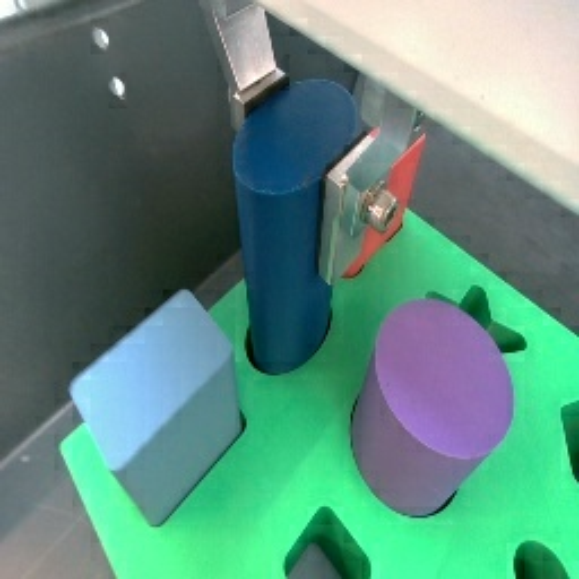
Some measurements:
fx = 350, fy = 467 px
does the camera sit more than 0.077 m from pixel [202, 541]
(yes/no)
yes

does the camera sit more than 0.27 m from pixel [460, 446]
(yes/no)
no

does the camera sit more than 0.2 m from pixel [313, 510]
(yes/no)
no

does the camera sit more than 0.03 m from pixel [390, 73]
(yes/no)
yes

